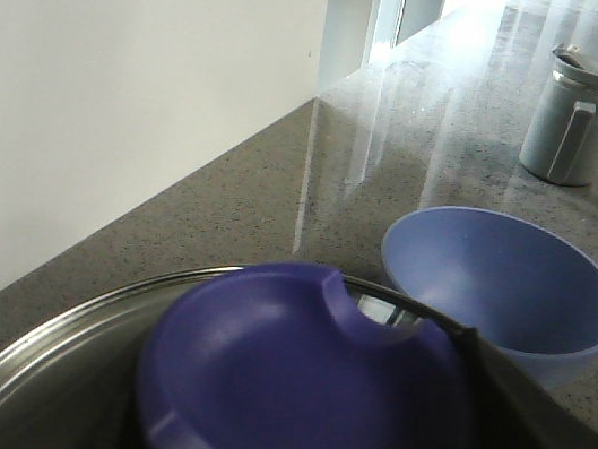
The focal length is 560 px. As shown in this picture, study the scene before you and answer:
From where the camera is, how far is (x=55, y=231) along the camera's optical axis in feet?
1.326

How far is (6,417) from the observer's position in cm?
14.9

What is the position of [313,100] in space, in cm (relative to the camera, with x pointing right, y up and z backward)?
(1.9, 16.4, -73.1)

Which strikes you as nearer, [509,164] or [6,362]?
[6,362]

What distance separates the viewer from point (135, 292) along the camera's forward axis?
0.181 metres

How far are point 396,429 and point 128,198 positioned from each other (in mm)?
406

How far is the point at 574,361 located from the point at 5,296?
0.348 metres

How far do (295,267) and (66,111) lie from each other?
0.312 m

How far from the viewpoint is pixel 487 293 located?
1.387ft

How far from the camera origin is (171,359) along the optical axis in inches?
3.60

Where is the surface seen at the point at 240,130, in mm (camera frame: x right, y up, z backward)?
(-63, 101, -596)

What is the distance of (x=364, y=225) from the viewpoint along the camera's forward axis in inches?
19.70

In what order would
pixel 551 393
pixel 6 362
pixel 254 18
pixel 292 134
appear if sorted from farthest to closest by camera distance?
pixel 292 134 > pixel 254 18 > pixel 551 393 > pixel 6 362

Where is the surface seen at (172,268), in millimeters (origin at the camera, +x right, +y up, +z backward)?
(-94, -32, -416)

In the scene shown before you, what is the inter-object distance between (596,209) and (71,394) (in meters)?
0.600

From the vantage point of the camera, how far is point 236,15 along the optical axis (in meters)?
0.510

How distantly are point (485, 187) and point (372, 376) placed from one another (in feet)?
1.743

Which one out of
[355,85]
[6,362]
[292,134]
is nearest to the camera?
[6,362]

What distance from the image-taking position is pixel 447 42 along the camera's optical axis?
106.6 centimetres

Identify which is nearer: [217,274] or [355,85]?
[217,274]

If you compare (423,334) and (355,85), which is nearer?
(423,334)

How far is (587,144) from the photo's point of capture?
57.6 cm
